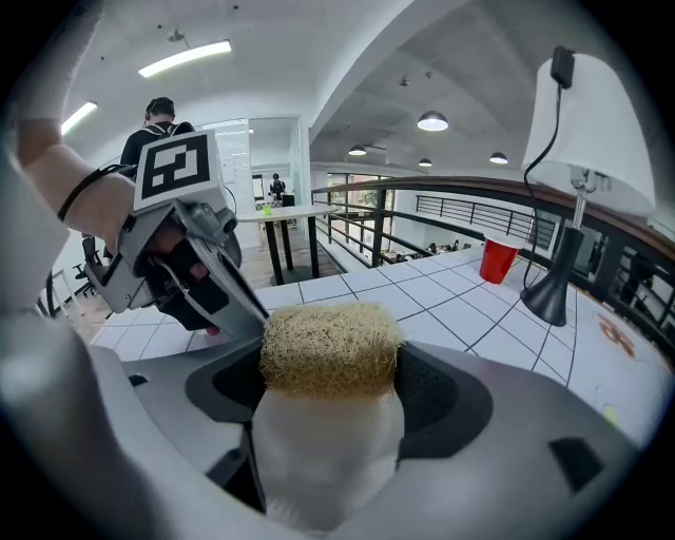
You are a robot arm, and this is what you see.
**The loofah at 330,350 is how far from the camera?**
approximately 6.7 centimeters

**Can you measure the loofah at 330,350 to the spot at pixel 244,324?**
approximately 8.9 centimeters

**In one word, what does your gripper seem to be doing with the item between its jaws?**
Holding

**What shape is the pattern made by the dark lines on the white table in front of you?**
The dark lines form a grid of four-sided tiles.

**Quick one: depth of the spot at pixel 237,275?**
approximately 15.7 centimeters

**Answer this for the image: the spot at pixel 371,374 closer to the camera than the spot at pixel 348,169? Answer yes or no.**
yes

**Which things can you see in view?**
I can see a lamp, a red cup, a fibrous tan roll, a gripper with a black-and-white marker, a tiled white table, railings, ceiling lights and a person in the background.

